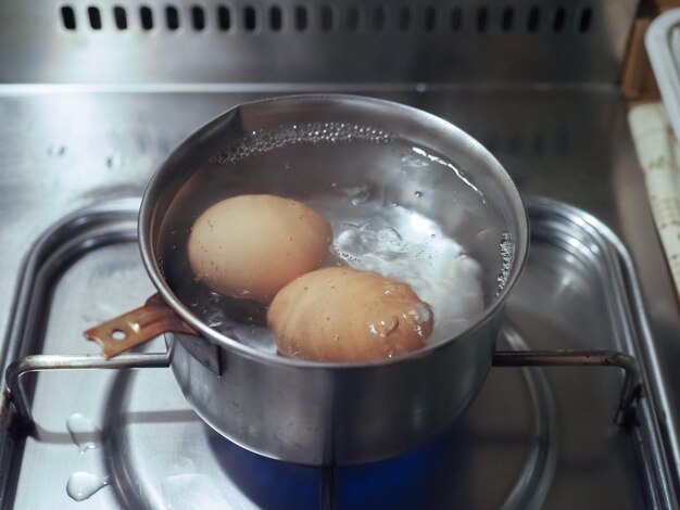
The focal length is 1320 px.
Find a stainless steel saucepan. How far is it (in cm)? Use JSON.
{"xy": [309, 387], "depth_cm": 44.4}
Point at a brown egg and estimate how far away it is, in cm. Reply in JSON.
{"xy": [348, 317], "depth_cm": 46.9}
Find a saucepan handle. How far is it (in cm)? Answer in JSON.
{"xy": [137, 327], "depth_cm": 44.7}
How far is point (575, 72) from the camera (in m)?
0.685
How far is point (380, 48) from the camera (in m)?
0.662
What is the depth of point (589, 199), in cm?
63.4
